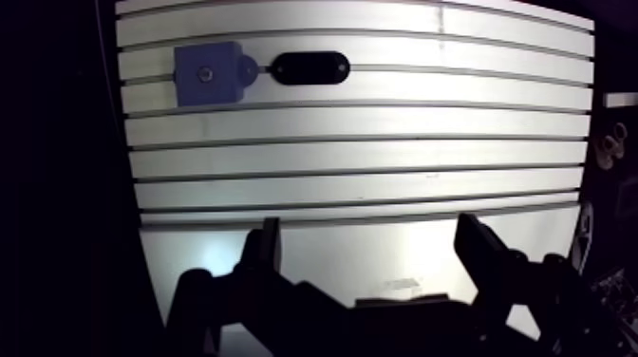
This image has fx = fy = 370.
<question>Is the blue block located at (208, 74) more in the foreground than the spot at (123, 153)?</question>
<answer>yep</answer>
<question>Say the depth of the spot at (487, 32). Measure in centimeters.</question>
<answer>~46.8 cm</answer>
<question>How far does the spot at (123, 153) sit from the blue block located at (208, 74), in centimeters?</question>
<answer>~20.0 cm</answer>
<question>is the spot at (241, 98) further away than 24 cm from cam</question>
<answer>yep</answer>
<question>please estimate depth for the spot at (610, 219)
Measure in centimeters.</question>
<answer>~175.4 cm</answer>
